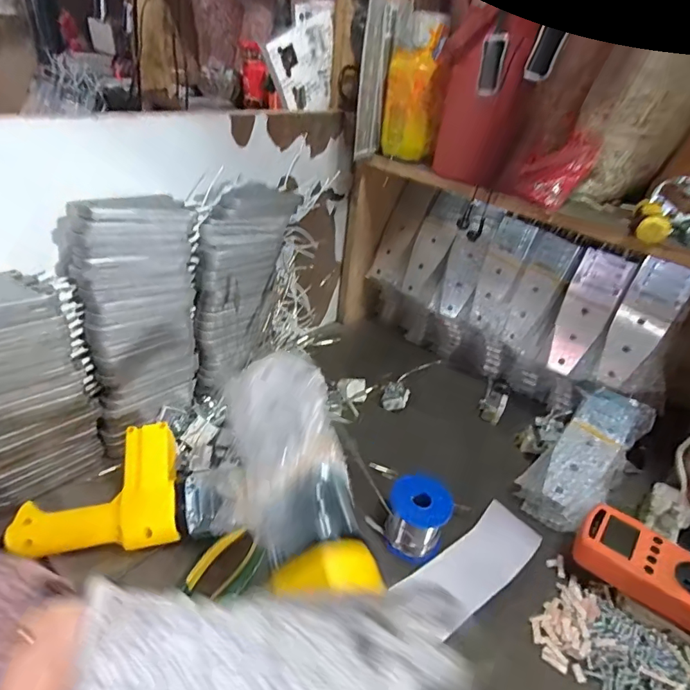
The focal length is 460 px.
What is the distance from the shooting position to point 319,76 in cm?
63.0

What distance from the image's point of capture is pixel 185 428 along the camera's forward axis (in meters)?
0.55

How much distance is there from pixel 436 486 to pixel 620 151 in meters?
0.43

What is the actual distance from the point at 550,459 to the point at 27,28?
1564 millimetres

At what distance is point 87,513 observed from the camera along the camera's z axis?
0.44 m

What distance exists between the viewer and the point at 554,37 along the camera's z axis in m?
0.43

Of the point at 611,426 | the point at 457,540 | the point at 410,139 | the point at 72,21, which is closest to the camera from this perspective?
the point at 457,540

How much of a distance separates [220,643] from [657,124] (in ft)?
2.03

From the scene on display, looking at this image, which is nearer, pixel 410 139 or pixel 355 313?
pixel 410 139

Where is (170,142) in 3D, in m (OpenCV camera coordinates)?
(-0.189, -0.219, 0.497)

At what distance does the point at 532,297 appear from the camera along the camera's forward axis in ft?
2.02

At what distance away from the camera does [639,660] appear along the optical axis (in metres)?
0.41

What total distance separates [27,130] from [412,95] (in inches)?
16.89

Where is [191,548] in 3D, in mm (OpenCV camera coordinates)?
(-154, 204, 459)

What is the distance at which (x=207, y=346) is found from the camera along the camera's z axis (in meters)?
0.57

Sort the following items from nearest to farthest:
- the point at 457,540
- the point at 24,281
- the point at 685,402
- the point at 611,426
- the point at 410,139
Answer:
the point at 24,281, the point at 457,540, the point at 611,426, the point at 410,139, the point at 685,402

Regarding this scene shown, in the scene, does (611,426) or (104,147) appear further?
(611,426)

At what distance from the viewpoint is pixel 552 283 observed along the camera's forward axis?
1.948 feet

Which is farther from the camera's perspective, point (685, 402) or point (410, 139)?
point (685, 402)

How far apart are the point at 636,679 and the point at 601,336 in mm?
351

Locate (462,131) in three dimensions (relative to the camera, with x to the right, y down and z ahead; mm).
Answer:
(141, -256, 551)

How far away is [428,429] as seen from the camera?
2.545ft

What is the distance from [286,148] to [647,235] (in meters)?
0.43
